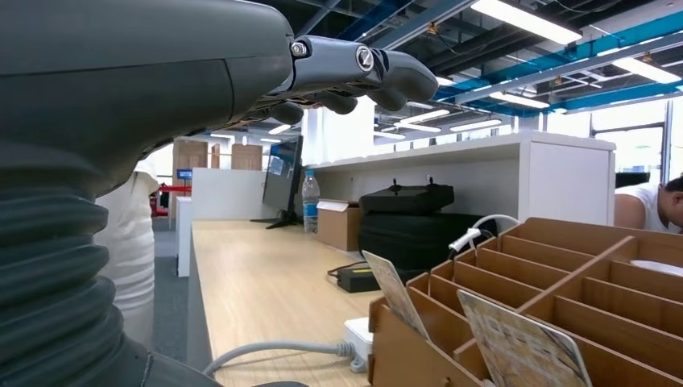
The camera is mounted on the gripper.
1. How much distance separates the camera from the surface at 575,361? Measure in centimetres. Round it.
10 cm.
